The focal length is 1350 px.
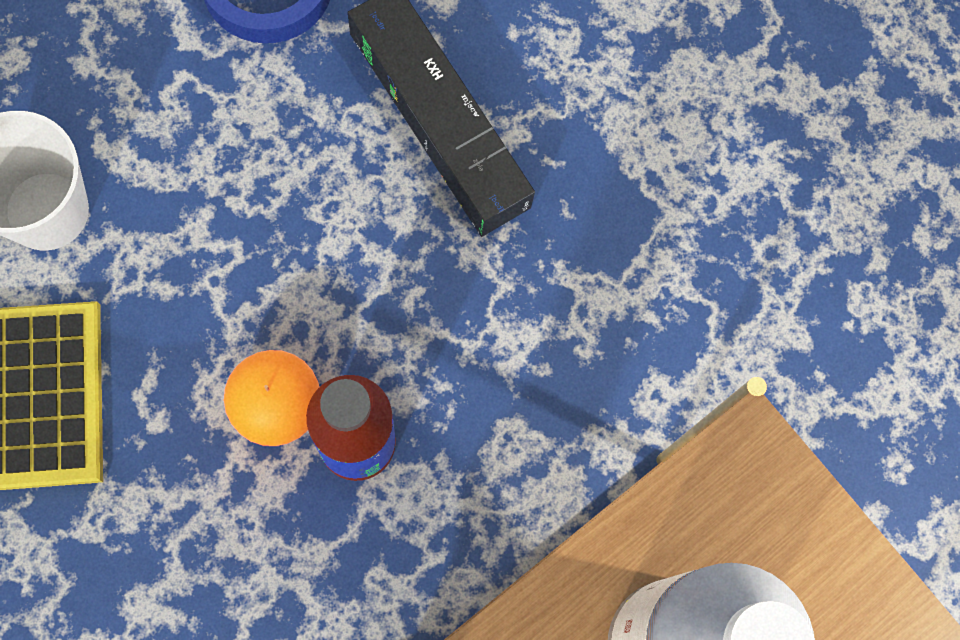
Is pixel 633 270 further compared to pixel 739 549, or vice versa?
pixel 633 270

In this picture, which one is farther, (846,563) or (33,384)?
(33,384)

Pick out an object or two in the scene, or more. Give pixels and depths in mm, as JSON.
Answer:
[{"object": "box", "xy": [441, 112], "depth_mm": 991}, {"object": "cup", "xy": [39, 183], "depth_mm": 1003}]

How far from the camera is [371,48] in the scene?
1.00 meters

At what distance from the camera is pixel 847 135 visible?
3.424ft

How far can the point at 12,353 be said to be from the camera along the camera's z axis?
0.96 metres

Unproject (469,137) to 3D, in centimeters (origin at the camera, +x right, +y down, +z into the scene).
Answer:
(-0.8, -13.3, 98.7)

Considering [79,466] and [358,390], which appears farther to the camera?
[79,466]

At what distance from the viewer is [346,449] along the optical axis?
0.85m

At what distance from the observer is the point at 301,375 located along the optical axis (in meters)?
0.93

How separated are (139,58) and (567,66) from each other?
329 mm

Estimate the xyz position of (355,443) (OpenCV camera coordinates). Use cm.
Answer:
(-7.8, 7.7, 84.4)

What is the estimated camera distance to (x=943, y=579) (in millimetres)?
965

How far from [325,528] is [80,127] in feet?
1.17

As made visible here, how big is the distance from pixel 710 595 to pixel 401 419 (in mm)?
478

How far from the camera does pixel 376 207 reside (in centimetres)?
101.4

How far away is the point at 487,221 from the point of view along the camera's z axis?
3.213ft

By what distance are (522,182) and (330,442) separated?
25.5 centimetres
